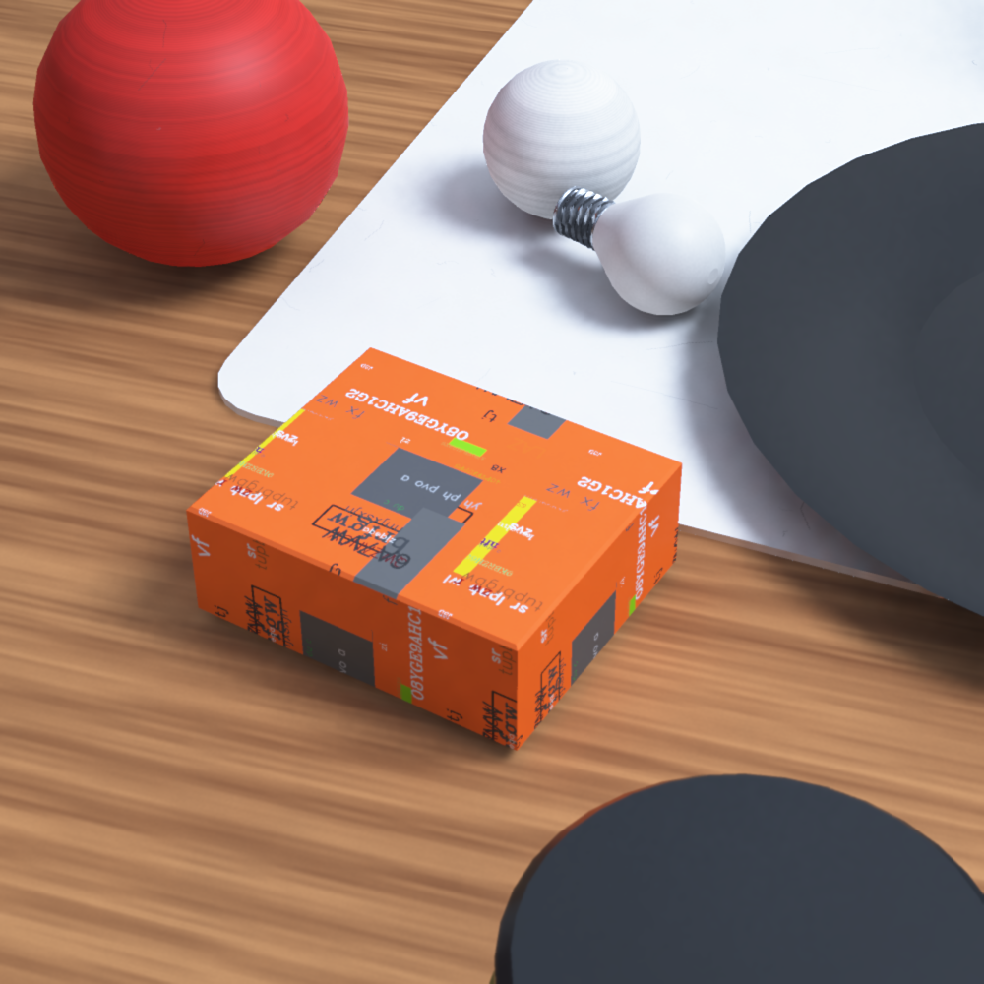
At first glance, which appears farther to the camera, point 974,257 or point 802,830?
point 974,257

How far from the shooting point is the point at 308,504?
0.447 m

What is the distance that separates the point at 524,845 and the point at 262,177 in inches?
7.73

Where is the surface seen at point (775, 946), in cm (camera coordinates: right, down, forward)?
(3.5, 5.5, 25.9)

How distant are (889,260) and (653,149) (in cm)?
9.3

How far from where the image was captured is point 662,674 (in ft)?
1.486

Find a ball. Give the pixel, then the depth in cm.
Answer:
[560, 135], 55.6 cm

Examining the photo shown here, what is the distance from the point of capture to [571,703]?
44.7cm

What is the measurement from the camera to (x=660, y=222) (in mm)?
531

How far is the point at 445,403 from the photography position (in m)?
0.474

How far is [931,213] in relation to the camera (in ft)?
1.865

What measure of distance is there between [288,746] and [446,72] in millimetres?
285

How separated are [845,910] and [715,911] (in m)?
0.016

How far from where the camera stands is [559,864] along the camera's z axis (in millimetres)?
269

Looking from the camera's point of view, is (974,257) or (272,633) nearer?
(272,633)

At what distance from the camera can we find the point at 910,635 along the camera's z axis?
46.2cm

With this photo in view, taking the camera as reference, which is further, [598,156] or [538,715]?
[598,156]

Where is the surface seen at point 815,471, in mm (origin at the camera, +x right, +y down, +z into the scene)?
(73, -5, 479)
